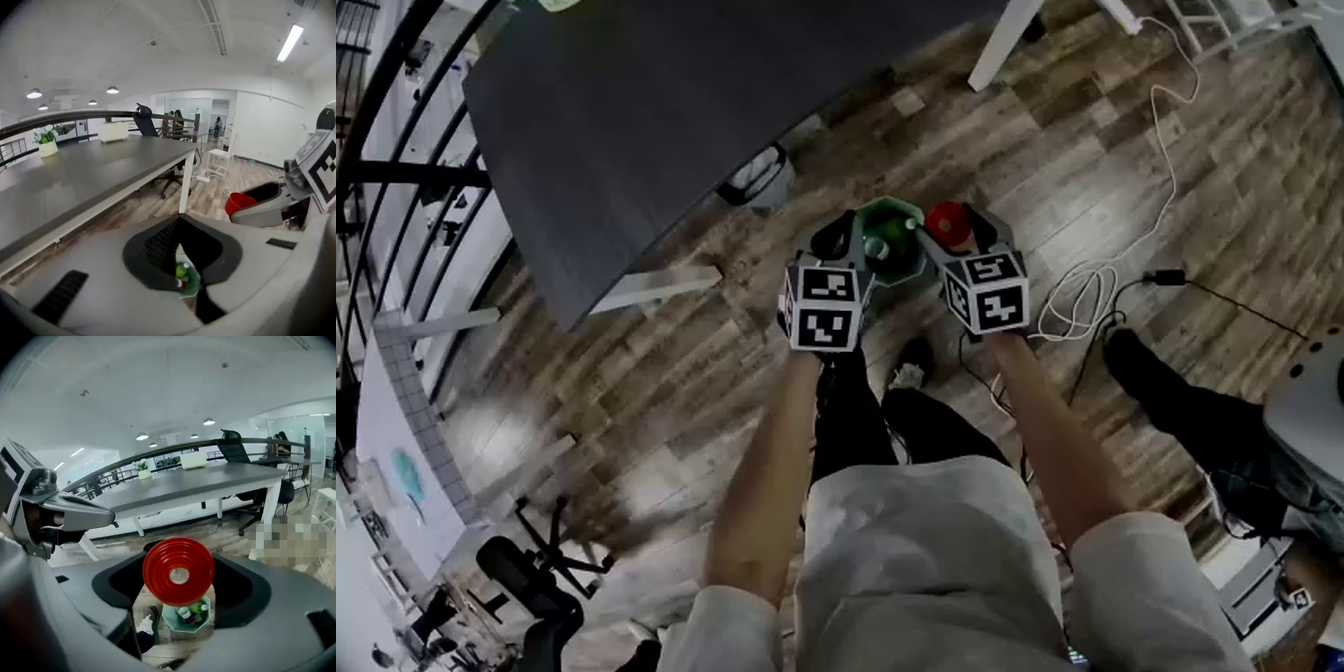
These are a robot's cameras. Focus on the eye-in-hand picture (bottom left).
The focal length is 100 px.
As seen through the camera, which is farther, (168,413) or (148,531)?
(168,413)

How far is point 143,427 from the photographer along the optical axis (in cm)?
377.0

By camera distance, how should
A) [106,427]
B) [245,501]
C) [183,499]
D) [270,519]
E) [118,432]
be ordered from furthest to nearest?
[118,432]
[106,427]
[245,501]
[270,519]
[183,499]

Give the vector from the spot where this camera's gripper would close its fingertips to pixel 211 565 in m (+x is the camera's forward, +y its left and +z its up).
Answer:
(-0.038, -0.029, 0.003)

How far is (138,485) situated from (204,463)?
1.694 ft

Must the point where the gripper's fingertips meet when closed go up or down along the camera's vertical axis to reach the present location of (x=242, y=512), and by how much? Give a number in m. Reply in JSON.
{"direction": "down", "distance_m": 0.060}

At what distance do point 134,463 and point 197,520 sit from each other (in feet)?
3.349

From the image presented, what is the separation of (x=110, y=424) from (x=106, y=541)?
399.7 cm

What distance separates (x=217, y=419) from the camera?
3.163 metres

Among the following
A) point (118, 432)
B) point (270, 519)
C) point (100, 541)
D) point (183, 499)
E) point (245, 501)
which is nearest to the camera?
point (183, 499)

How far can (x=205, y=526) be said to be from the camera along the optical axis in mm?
1185

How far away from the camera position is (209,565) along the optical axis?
0.228 ft

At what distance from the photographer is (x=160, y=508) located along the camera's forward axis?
1.212ft

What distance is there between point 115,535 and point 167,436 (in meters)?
4.954

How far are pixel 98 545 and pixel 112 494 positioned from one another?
4.122ft

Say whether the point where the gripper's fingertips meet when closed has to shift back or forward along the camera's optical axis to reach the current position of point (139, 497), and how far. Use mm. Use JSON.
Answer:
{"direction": "forward", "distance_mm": 266}

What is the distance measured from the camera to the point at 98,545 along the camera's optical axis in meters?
1.340

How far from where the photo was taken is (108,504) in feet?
1.297

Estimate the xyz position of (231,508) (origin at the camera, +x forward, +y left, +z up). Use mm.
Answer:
(1213, -884, -60)

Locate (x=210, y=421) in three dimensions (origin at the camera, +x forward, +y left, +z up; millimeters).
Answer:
(3002, -1563, 3233)

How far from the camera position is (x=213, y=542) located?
921 millimetres

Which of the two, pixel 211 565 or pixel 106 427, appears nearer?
pixel 211 565

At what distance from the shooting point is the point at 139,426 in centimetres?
367.2

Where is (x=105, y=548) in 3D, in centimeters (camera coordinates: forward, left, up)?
(125.6, 90.6, -62.4)

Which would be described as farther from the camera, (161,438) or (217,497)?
(161,438)

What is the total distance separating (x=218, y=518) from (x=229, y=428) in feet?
14.171

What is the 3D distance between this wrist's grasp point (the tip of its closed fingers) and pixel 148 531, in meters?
1.344
